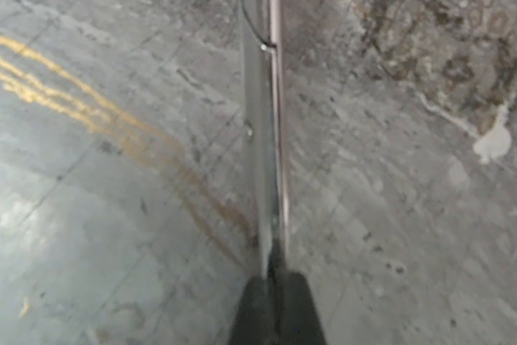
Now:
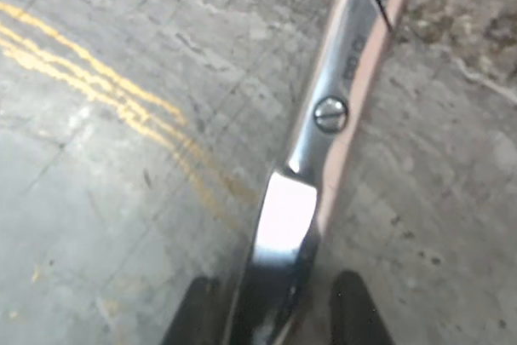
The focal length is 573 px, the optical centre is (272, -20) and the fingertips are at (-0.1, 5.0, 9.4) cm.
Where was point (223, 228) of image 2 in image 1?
[214, 251]
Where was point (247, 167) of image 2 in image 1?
[238, 193]
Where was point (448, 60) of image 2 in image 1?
[412, 94]
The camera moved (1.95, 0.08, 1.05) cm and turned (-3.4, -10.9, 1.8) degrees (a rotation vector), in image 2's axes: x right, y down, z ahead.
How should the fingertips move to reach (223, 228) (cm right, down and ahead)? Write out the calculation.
In image 1: (214, 251)
Lens distortion: small
With the camera's turn undone = (214, 251) rotated by (3.4, 10.9, -1.8) degrees = (331, 210)
Disparity in x = 331 - 223 = 108 px
Pixels from centre = 331 - 272 = 59 px
Depth = (focal length * move right - pixels from centre * move ahead) / disparity = (573 * 1.95 - 59 * 1.05) / 108 = (1117.35 - 61.95) / 108 = 1055.4 / 108 = 9.8 cm
Right of the camera ≈ -0.8 cm
Down from the camera ≈ 4.0 cm
Offset = (right, down, depth) - fingertips = (-0.8, 4.0, 9.8) - (-0.1, 5.0, 9.4) = (-0.7, -1.0, 0.4) cm
Between the fingers? maybe
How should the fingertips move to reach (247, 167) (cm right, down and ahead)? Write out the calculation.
In image 1: (238, 193)
Lens distortion: small
With the camera's turn undone = (238, 193) rotated by (3.4, 10.9, -1.8) degrees = (353, 156)
Disparity in x = 353 - 247 = 106 px
Pixels from centre = 353 - 272 = 81 px
Depth = (focal length * move right - pixels from centre * move ahead) / disparity = (573 * 1.95 - 81 * 1.05) / 106 = (1117.35 - 85.05) / 106 = 1032.3 / 106 = 9.7 cm
Right of the camera ≈ -0.4 cm
Down from the camera ≈ 3.0 cm
Offset = (right, down, depth) - fingertips = (-0.4, 3.0, 9.7) - (-0.1, 5.0, 9.4) = (-0.3, -2.0, 0.3) cm
Between the fingers? maybe
